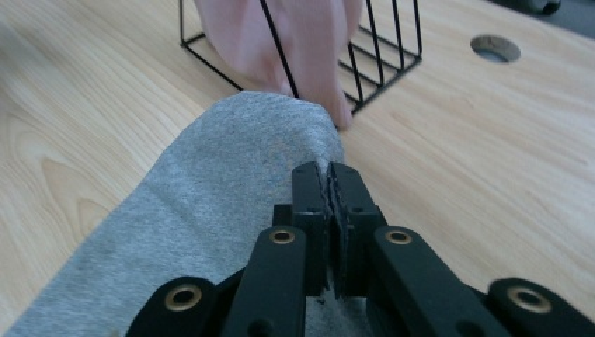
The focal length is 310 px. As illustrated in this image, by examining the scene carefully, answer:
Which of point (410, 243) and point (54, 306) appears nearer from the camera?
point (410, 243)

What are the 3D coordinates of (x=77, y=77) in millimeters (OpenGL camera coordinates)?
(-212, 89, -293)

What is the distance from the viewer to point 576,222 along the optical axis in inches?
8.31

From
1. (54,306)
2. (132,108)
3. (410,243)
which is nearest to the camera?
(410,243)

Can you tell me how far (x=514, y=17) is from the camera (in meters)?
0.355

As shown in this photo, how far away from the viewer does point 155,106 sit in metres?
0.272

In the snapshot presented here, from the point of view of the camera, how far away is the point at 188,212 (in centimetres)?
19.3

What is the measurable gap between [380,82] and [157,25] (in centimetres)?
25.6

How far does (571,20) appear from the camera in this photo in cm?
136.1

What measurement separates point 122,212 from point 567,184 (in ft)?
1.054

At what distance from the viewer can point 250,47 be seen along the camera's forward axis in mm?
238

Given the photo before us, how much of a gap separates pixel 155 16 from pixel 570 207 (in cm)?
44.0

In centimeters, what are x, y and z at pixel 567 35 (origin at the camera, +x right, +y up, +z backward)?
(29.9, 14.7, -33.4)

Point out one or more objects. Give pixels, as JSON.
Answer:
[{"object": "grey beanie", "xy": [211, 195]}]

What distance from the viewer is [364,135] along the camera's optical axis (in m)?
0.253

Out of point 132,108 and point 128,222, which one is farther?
point 132,108

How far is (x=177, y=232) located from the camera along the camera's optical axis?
7.57 inches

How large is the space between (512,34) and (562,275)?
0.271m
